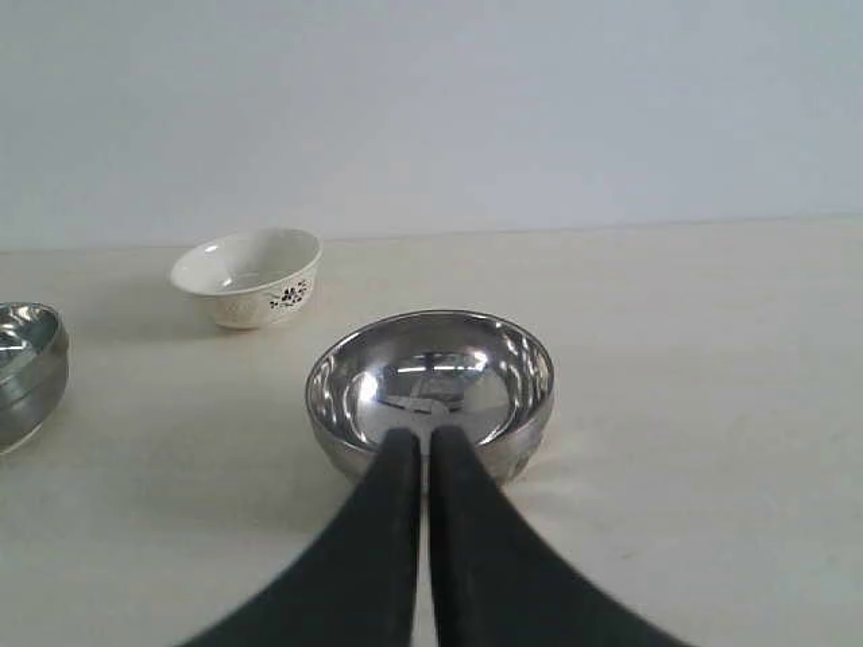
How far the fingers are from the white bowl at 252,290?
My estimate: 42.0 cm.

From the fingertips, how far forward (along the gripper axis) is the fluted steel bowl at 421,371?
About 26.8 cm along the axis.

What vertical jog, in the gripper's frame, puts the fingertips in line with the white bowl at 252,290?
Move 10.3 cm down.

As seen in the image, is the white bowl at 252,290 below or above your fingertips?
In the image, the white bowl at 252,290 is above the fingertips.

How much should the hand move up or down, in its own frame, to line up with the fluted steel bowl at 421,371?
The gripper should go 11.5 cm down.

